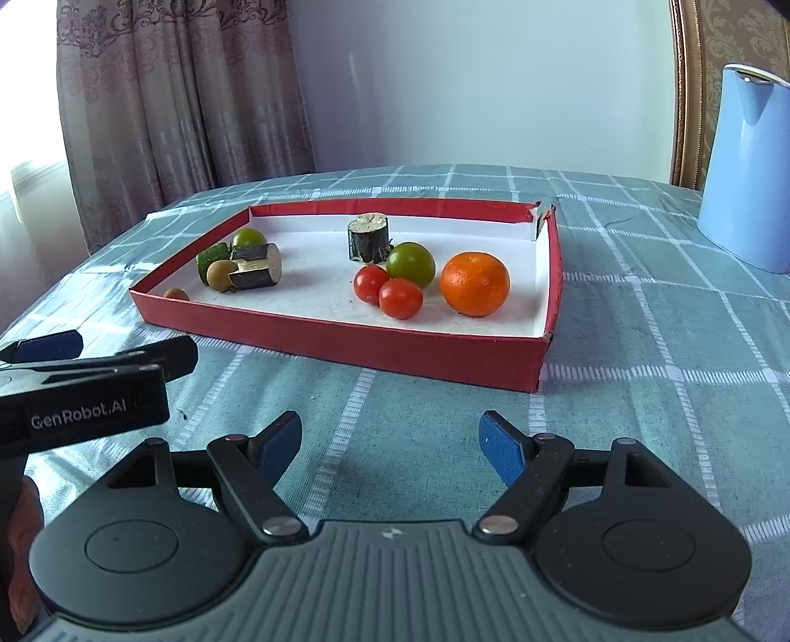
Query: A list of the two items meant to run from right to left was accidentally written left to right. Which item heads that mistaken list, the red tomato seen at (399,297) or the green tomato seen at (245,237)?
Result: The green tomato
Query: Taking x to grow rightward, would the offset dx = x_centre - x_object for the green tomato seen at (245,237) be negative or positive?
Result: Positive
